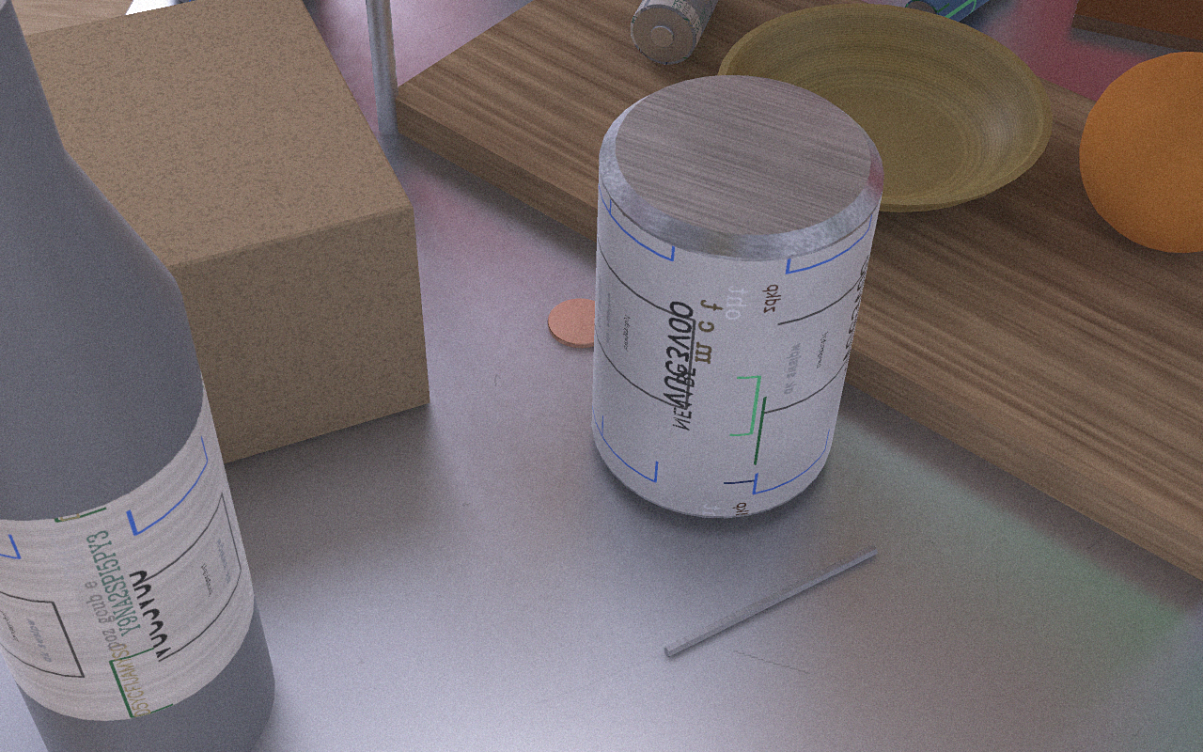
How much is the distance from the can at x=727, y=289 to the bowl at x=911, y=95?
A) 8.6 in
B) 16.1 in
A
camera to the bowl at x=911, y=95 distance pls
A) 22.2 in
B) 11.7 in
A
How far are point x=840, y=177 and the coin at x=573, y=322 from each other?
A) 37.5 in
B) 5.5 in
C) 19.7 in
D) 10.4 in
B
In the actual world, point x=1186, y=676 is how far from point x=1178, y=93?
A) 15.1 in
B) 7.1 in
B
